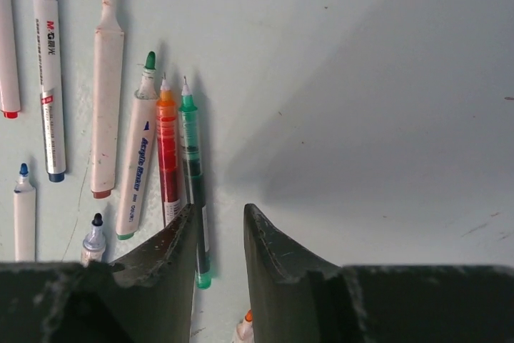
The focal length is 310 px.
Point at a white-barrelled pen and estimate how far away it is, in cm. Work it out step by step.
Pixel: (108, 33)
Edge pixels: (93, 98), (119, 99)
Span in the image = √((119 − 93)² + (99 − 98)²) = 26 px
Physical span ≈ 1.2 cm
Depth = focal length × physical span / span in the image = 310 × 1.2 / 26 = 14.3 cm
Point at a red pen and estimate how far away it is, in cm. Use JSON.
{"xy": [166, 126], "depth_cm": 14.5}
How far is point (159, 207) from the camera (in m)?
0.178
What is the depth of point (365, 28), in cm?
10.9
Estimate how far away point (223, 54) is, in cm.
12.8
